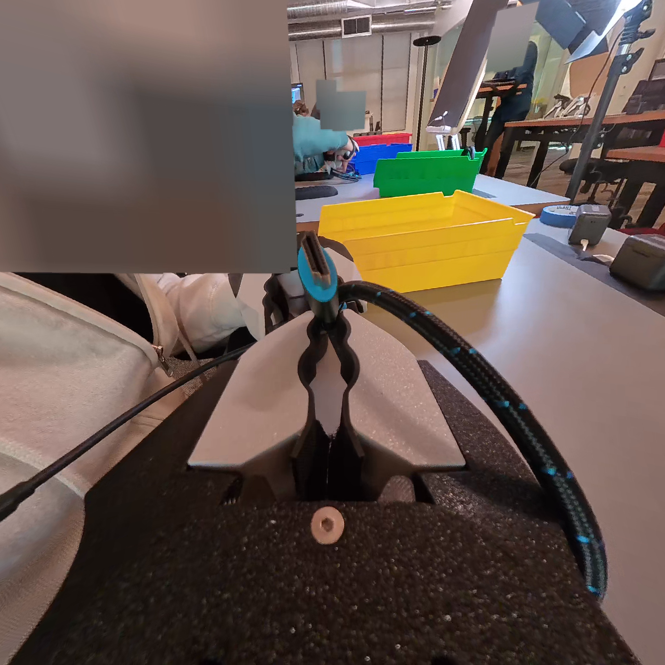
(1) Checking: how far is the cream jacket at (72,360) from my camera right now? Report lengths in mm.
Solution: 181 mm
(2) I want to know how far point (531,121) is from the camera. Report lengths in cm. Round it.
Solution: 222 cm
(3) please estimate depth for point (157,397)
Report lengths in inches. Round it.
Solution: 9 in
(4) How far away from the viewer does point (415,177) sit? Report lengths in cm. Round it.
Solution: 80 cm
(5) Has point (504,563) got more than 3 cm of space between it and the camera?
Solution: Yes
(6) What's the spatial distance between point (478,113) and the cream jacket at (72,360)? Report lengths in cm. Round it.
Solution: 663 cm
